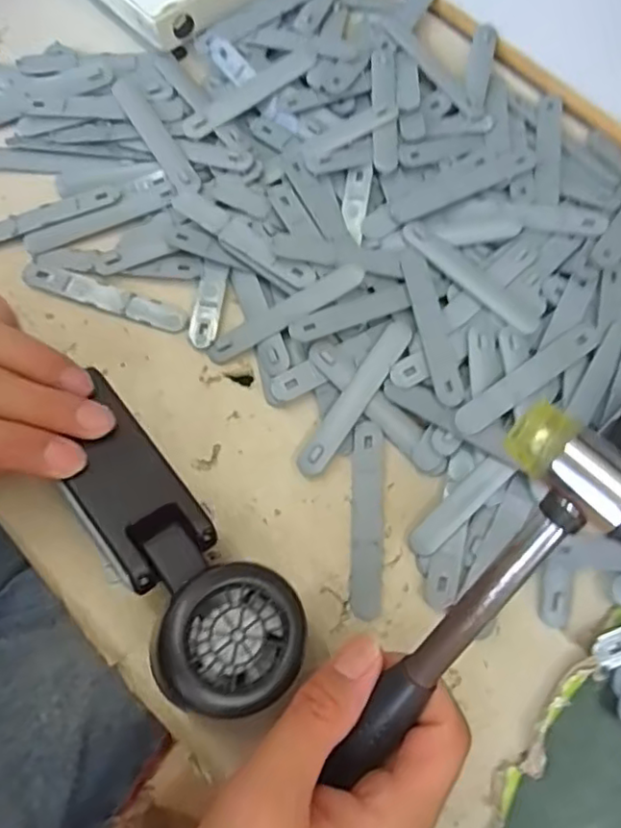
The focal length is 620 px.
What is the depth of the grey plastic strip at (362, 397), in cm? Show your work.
Edge pixels: (407, 318), (303, 475)
Real size ≈ 10.0 cm
Apparent size = sqrt((407 - 303)^2 + (475 - 318)^2) = 188 px
Depth = focal length * real size / apparent size = 620 * 10.0 / 188 = 33.0 cm
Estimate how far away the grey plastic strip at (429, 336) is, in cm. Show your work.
Edge pixels: (410, 248), (455, 406)
Real size ≈ 9.0 cm
Apparent size = sqrt((455 - 410)^2 + (406 - 248)^2) = 164 px
Depth = focal length * real size / apparent size = 620 * 9.0 / 164 = 34.0 cm
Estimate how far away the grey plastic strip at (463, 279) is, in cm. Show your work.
Edge pixels: (406, 226), (536, 330)
Real size ≈ 9.5 cm
Apparent size = sqrt((536 - 406)^2 + (330 - 226)^2) = 166 px
Depth = focal length * real size / apparent size = 620 * 9.5 / 166 = 35.5 cm
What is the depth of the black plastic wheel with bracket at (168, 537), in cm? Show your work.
Edge pixels: (91, 369), (270, 706)
Real size ≈ 16.1 cm
Apparent size = sqrt((270 - 91)^2 + (706 - 369)^2) = 382 px
Depth = focal length * real size / apparent size = 620 * 16.1 / 382 = 26.1 cm
